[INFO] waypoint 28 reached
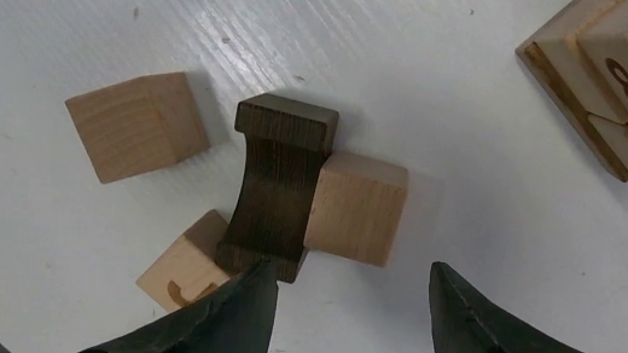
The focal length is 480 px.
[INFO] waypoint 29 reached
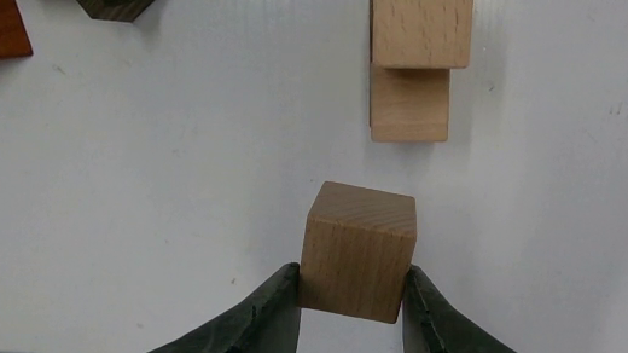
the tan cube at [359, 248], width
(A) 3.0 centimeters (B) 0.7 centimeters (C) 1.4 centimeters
A
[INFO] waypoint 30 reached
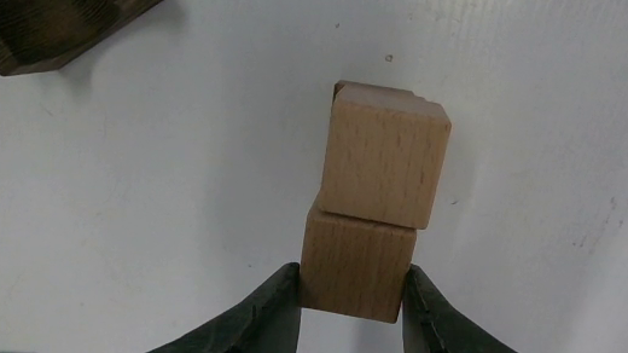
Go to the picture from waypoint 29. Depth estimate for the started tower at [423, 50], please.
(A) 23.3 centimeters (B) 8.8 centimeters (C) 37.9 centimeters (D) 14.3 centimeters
D
